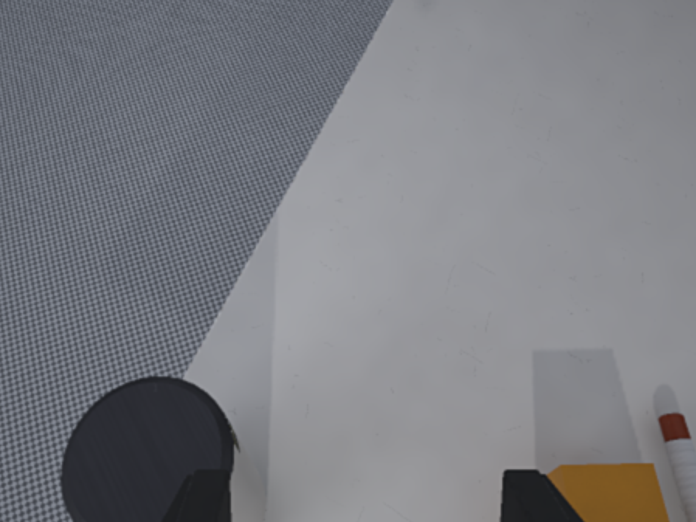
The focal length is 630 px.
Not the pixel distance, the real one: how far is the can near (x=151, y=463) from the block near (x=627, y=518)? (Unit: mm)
I get 215 mm.
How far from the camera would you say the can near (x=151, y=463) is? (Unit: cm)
23 cm, roughly.
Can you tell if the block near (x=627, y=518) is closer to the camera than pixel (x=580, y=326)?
yes
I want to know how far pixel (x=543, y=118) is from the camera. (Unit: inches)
I'd say 19 in.
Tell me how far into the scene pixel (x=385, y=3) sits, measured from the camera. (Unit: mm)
Its depth is about 1897 mm.
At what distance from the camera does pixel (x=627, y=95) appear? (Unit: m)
The camera is 0.49 m from pixel (x=627, y=95).
